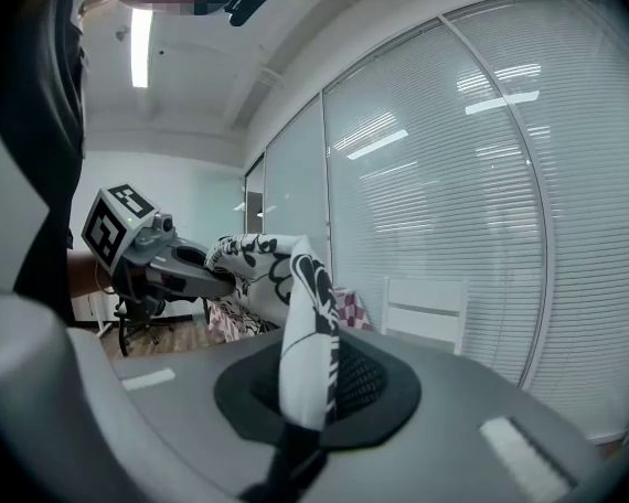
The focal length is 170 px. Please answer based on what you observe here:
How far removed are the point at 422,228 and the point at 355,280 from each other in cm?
46.8

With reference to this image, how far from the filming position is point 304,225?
1.309m

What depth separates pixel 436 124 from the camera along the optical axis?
1.760 feet

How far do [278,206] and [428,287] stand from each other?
4.830 ft

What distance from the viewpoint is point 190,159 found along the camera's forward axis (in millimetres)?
2184

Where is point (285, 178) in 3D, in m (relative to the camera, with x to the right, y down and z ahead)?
(-0.293, -0.720, 1.541)

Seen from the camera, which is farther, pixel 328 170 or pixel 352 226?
pixel 328 170

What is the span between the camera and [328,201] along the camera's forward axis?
1.091 m

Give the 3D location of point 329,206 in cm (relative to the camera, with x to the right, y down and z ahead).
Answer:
(9.9, -30.1, 108.9)

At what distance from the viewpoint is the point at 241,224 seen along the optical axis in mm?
2643

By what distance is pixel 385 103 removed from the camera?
709 millimetres

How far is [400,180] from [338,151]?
51.3 centimetres

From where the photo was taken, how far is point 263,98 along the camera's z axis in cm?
211.6

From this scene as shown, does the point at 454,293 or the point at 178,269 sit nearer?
the point at 178,269

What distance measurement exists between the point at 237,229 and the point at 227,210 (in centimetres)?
36.8

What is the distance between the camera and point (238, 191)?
8.671 feet

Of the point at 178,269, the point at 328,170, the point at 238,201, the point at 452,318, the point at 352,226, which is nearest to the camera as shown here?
the point at 178,269

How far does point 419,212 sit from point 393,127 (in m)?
0.496

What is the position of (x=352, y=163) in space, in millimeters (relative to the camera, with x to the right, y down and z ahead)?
(231, -541, 930)

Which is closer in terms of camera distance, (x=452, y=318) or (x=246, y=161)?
(x=452, y=318)

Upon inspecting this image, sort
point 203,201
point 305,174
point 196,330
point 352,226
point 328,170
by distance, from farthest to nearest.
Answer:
1. point 203,201
2. point 196,330
3. point 305,174
4. point 328,170
5. point 352,226

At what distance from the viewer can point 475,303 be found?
494 mm

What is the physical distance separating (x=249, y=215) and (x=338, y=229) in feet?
6.428
